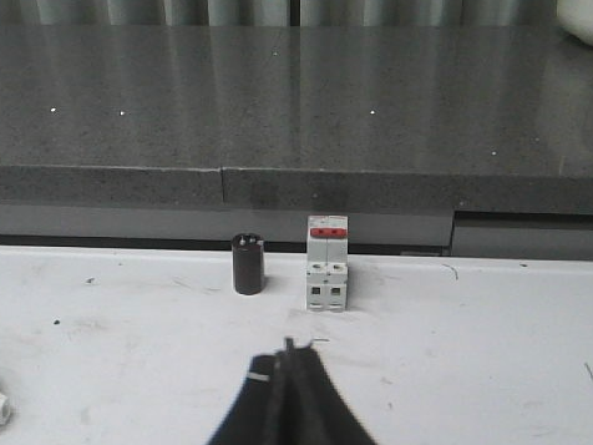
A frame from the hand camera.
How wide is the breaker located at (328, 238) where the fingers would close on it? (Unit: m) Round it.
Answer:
0.03 metres
